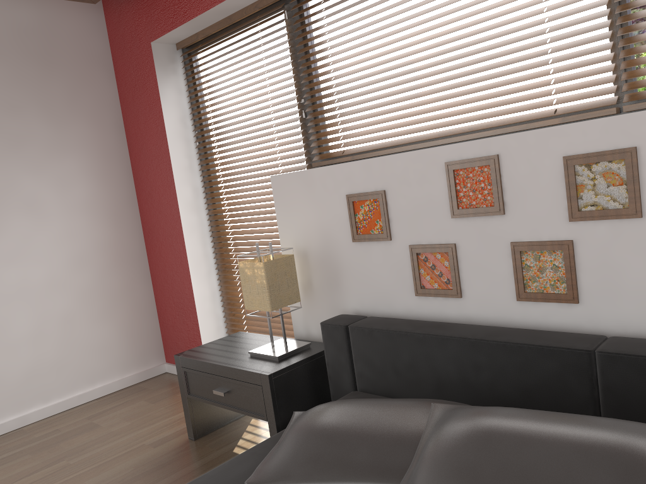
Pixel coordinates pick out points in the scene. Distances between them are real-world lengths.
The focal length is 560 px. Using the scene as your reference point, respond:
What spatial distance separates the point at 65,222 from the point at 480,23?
8.62 ft

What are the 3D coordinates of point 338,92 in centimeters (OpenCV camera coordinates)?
(7, -70, 262)

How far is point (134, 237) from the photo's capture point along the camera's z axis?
12.3 ft

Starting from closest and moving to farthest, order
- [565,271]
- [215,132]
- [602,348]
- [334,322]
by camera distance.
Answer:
[602,348] → [565,271] → [334,322] → [215,132]

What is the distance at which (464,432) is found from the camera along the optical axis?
1.30m

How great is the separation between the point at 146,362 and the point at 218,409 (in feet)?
3.93

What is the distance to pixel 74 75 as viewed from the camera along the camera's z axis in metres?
3.49

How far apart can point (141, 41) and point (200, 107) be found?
51 centimetres

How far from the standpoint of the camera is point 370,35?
2518mm

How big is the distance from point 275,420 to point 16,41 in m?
2.68

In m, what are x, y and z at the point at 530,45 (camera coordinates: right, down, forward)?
(0.74, -0.70, 1.99)

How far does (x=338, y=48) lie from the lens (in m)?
2.66

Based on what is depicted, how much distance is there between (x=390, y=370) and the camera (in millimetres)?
2079

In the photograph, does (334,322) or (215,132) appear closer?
(334,322)

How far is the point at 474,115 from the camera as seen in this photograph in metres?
2.19

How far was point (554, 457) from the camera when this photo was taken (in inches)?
44.6

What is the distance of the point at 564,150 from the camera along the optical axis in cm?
169

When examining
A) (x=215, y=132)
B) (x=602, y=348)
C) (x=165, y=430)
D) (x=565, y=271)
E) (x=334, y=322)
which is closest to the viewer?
(x=602, y=348)

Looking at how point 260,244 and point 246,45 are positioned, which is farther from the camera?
point 260,244

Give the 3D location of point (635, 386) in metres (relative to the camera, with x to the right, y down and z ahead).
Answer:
(0.83, 0.39, 1.49)

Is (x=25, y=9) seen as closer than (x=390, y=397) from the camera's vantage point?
No

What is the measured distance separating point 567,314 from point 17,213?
9.70ft

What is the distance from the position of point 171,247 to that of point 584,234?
2563 mm
